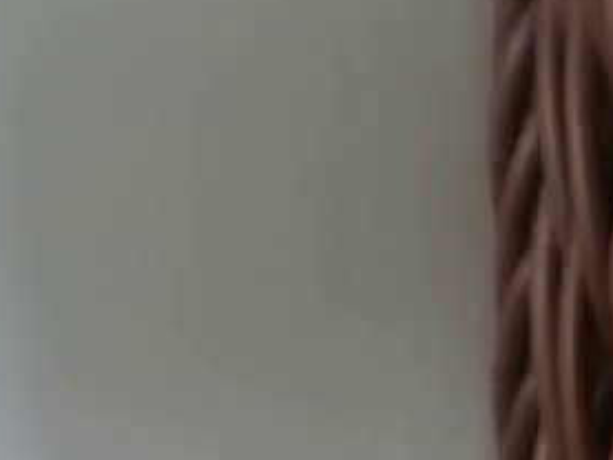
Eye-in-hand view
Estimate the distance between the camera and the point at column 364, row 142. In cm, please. about 16.6 centimeters
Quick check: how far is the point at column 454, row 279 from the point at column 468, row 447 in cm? about 2.1 centimeters
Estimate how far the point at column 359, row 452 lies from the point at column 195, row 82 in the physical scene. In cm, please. about 5.0 centimeters
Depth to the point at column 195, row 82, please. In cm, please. about 16.0 centimeters
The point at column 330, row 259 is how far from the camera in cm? about 16.6 centimeters
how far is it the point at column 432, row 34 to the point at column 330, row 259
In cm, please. about 3.0 centimeters
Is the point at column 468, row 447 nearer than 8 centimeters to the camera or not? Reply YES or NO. NO
